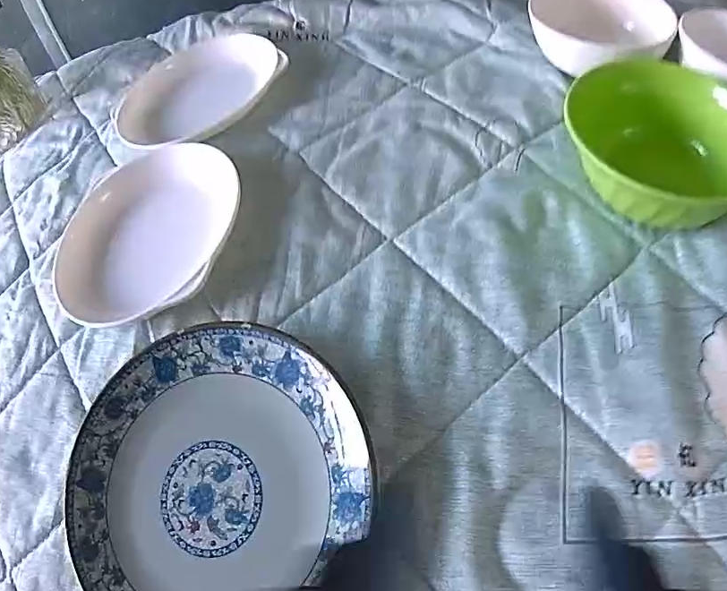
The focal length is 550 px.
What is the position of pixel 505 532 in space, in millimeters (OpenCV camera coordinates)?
(59, 103, 219)

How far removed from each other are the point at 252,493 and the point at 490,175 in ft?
0.743

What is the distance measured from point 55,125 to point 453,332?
1.549ft

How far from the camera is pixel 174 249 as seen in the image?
35.1cm

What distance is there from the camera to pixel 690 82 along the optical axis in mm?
283

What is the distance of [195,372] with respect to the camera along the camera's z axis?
11.44 inches

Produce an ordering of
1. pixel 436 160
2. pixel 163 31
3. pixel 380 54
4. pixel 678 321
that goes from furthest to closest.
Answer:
pixel 163 31, pixel 380 54, pixel 436 160, pixel 678 321

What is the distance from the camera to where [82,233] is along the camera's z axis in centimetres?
36.9

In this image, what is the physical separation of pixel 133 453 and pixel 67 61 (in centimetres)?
59.0

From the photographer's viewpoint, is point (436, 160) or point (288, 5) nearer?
point (436, 160)

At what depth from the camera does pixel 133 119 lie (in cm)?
43.8

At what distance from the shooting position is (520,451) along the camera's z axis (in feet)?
0.775

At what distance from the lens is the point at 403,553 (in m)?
0.224

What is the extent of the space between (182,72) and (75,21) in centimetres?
31.3

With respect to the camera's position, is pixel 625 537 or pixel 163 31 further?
pixel 163 31

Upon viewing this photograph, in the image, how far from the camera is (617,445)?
22.6 centimetres

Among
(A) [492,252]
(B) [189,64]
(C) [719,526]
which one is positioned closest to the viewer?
(C) [719,526]

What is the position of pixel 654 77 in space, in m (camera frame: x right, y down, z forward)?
(0.174, -0.143, 0.292)

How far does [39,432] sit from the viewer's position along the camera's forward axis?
0.302 m

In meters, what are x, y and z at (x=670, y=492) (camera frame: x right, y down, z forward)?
(0.135, 0.089, 0.208)

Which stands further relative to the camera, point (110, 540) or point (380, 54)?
point (380, 54)

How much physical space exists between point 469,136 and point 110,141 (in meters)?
0.313

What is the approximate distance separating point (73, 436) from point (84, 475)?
38 millimetres
